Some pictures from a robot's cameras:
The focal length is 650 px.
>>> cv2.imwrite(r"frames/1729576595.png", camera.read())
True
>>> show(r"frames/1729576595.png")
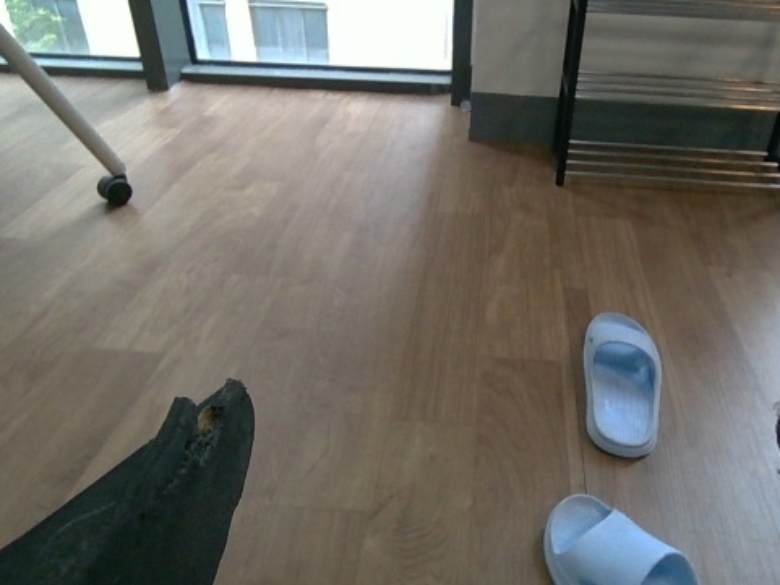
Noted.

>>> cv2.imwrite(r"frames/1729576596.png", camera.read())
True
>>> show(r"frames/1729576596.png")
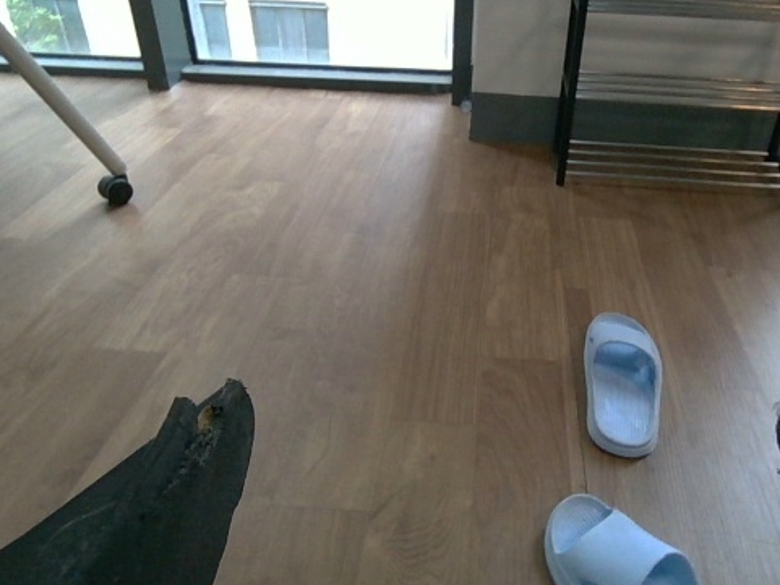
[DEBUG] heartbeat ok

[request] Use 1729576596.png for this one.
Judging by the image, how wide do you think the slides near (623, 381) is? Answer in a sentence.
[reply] I'd estimate 8.9 cm.
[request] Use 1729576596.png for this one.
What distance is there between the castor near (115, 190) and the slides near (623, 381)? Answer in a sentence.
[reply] They're about 99.6 cm apart.
